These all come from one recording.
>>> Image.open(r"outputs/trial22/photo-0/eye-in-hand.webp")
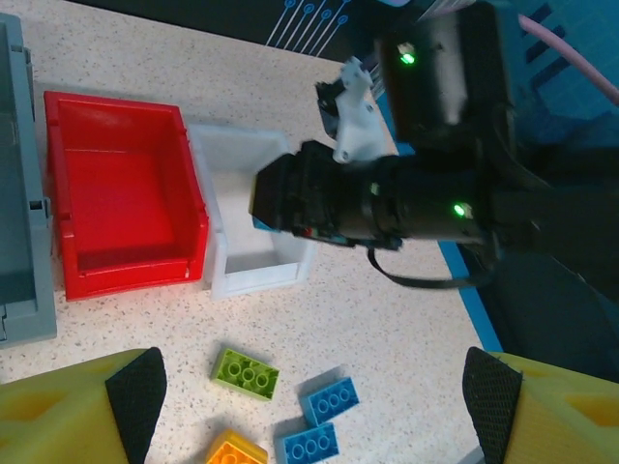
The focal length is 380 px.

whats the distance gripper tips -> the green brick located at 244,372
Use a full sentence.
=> The gap between the jaw tips and the green brick located at 244,372 is about 12.7 inches.
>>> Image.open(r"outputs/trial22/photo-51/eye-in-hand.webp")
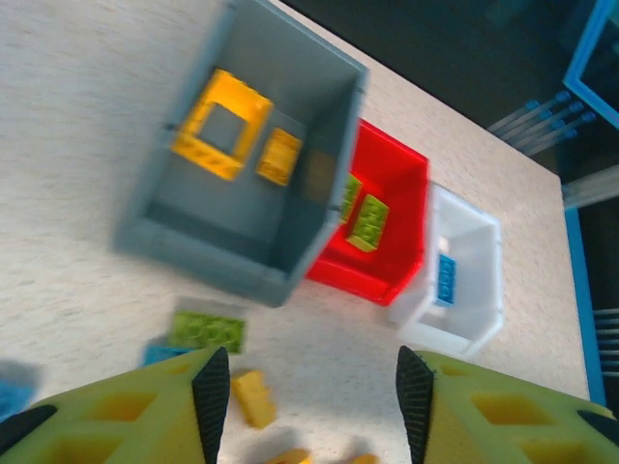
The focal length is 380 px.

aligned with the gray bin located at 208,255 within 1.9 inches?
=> No
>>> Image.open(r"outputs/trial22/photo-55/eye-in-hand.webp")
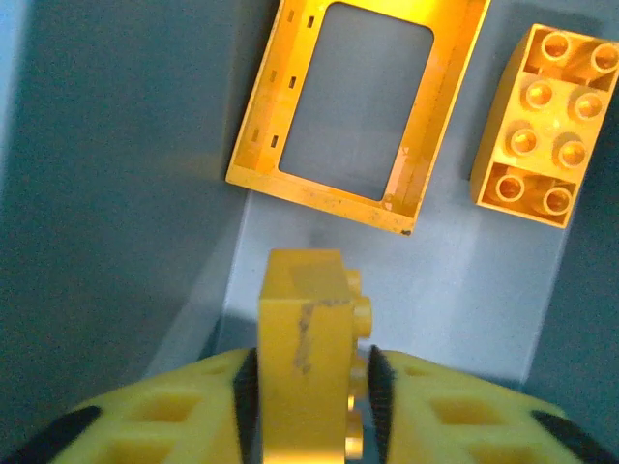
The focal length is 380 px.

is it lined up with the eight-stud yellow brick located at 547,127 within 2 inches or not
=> No
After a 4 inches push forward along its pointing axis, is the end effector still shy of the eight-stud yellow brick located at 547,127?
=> No
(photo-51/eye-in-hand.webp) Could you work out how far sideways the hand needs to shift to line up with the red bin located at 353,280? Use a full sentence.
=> The side-to-side move that centers the gripper on the red bin located at 353,280 is 1.6 inches to the right.
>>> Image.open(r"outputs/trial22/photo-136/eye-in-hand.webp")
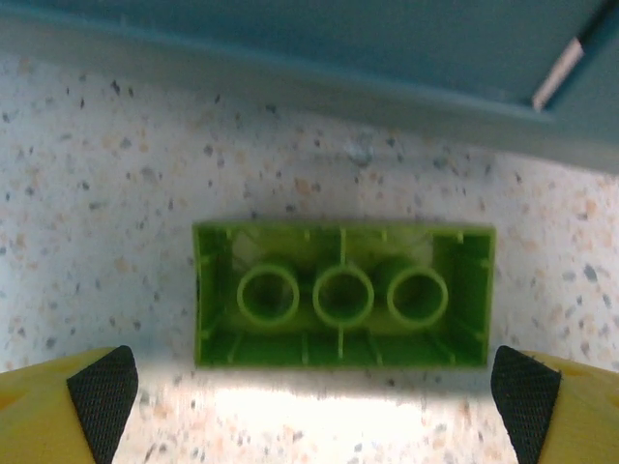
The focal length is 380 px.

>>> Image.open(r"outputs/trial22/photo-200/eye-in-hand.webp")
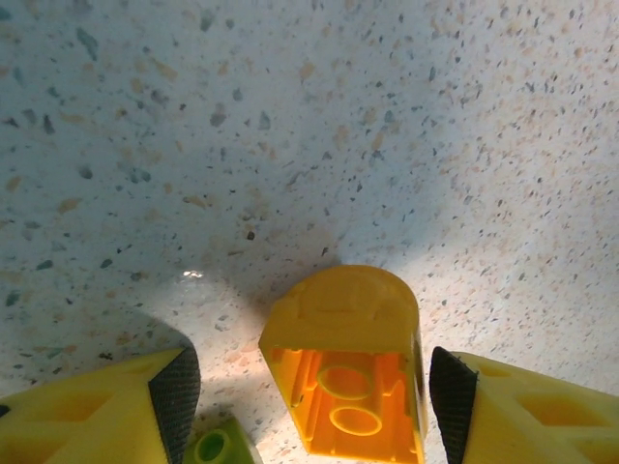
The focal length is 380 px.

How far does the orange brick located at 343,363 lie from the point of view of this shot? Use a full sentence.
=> By my estimate, the orange brick located at 343,363 is 3.1 inches from the camera.
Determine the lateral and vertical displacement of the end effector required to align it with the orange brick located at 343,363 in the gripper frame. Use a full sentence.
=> You point straight at the orange brick located at 343,363 after moving 0.2 inches to the right and 0.5 inches up.
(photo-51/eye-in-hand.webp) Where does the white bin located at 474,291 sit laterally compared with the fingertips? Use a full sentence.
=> The lateral shift required before the jaws line up with the white bin located at 474,291 is 8.0 inches to the right.
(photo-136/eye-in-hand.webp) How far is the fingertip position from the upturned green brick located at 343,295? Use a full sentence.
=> The separation between the fingertips and the upturned green brick located at 343,295 measures 0.8 inches.
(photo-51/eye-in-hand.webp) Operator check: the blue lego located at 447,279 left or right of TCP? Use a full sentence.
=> The blue lego located at 447,279 is positioned to the gripper's right.
